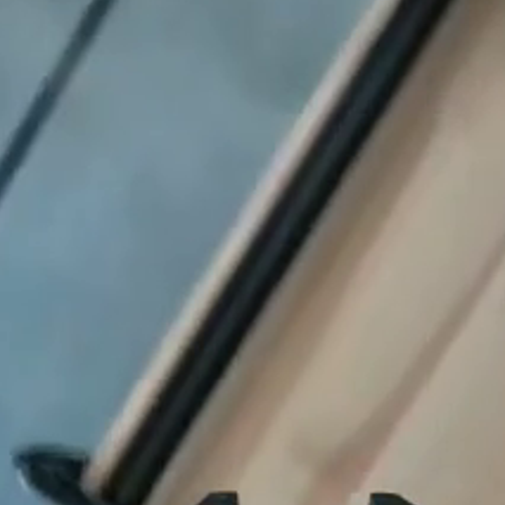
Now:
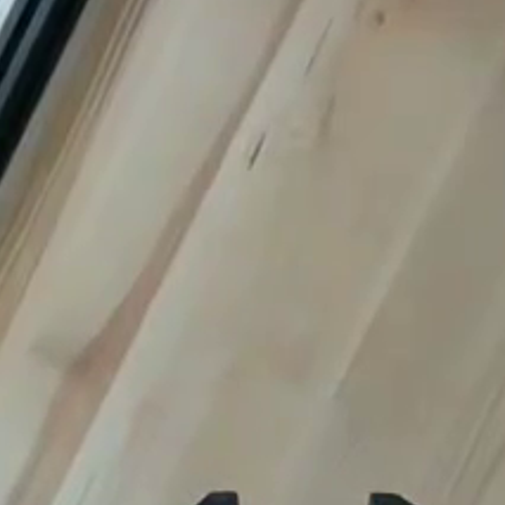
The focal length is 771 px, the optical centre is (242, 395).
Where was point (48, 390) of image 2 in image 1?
[298, 487]
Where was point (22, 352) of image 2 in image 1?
[278, 450]
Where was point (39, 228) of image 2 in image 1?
[304, 342]
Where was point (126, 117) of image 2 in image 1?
[394, 250]
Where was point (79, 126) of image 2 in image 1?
[350, 256]
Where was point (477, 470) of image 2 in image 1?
out of view
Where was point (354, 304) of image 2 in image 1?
out of view
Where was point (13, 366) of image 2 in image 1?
[268, 462]
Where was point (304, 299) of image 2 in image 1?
out of view
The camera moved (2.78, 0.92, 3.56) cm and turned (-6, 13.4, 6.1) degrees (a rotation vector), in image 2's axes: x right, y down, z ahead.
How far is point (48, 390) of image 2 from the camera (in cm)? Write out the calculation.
In image 1: (298, 487)
Lens distortion: small
Without the rotation = (298, 487) rotated by (6, -13.4, -6.1) degrees = (122, 409)
Shift in x = 122 - 48 = 74 px
Pixels from centre = 122 - 242 = -120 px
Depth = (focal length * move right - pixels from centre * move ahead) / shift = (771 * 2.78 - (-120) * 3.56) / 74 = (2143.38 - (-427.2)) / 74 = 2570.58 / 74 = 34.7 cm
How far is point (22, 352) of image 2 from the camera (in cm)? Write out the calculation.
In image 1: (278, 450)
Lens distortion: small
Without the rotation = (278, 450) rotated by (6, -13.4, -6.1) degrees = (98, 375)
Shift in x = 98 - 22 = 76 px
Pixels from centre = 98 - 242 = -144 px
Depth = (focal length * move right - pixels from centre * move ahead) / shift = (771 * 2.78 - (-144) * 3.56) / 76 = (2143.38 - (-512.64)) / 76 = 2656.02 / 76 = 34.9 cm
